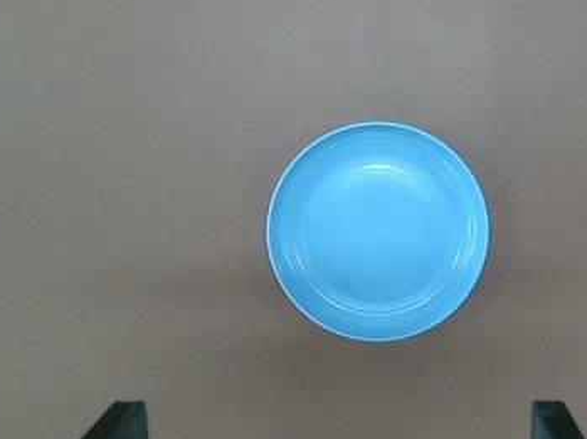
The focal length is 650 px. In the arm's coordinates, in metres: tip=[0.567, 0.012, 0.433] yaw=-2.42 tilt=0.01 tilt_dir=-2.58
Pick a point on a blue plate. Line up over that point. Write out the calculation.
Blue plate: pixel (379, 219)
Where the gripper would land: (366, 194)
Offset right in the image ≈ 0.011 m
Offset up in the image ≈ -0.023 m
Image right, in the arm's axes = (cos(yaw), sin(yaw)) = (cos(-2.42), sin(-2.42)) = (-0.751, -0.661)
Image up, in the arm's axes = (-sin(yaw), cos(yaw)) = (0.661, -0.751)
Move = offset right × image right + offset up × image up = 0.011 × (-0.751, -0.661) + (-0.023) × (0.661, -0.751) = (-0.023, 0.010) m
Target = tip + move = (0.567, 0.012) + (-0.023, 0.010) = (0.544, 0.022) m
Distance to move = √((-0.023)² + 0.010²) = 0.025 m
Already lined up (within 0.02 m)? 0.025 ≥ 0.02, so no
